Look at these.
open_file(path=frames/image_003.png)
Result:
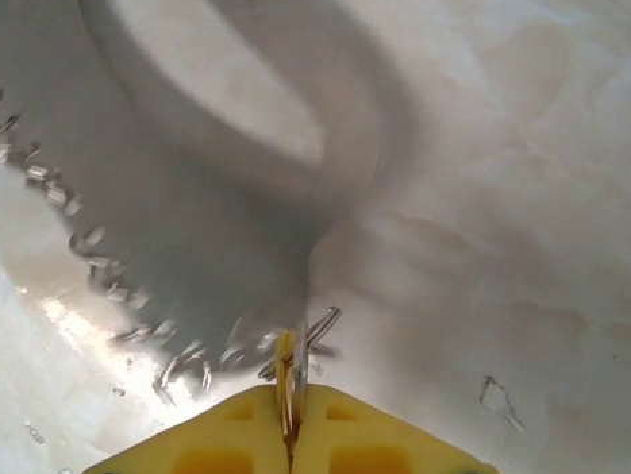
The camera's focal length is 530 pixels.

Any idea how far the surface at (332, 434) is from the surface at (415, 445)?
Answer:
roughly 1.1 cm
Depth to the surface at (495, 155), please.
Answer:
14.3 cm from the camera.
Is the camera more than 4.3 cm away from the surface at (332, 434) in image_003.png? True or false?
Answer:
true
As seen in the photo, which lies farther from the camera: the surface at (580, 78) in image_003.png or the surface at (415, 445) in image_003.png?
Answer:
I think the surface at (580, 78) in image_003.png.
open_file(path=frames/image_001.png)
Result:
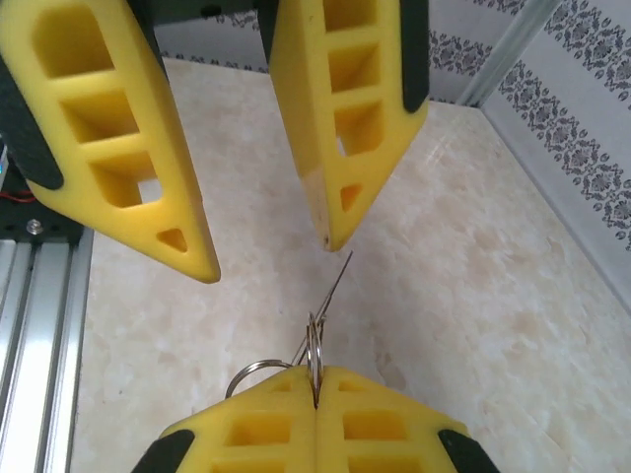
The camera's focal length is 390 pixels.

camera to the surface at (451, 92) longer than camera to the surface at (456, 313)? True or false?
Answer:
true
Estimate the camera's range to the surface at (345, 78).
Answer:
Somewhere near 8.6 cm.
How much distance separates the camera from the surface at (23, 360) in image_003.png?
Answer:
Its depth is about 15.5 cm.
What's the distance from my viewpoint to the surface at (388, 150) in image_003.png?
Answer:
It's roughly 14.6 cm from the lens.
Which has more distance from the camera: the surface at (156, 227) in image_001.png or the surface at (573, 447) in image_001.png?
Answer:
My answer is the surface at (573, 447) in image_001.png.
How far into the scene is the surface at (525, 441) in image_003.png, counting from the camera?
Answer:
Around 14.5 cm.
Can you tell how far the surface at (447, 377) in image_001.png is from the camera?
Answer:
Somewhere near 40.9 cm.
